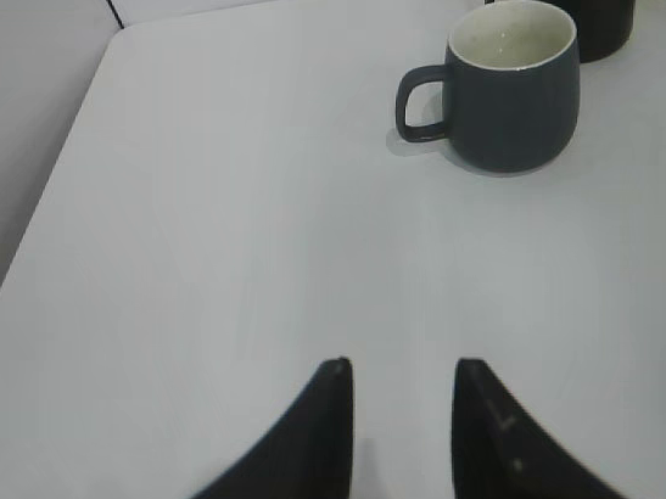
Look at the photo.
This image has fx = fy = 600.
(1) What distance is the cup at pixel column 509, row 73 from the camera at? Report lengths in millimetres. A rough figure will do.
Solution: 352
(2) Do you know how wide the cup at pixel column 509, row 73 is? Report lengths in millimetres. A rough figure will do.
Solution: 112
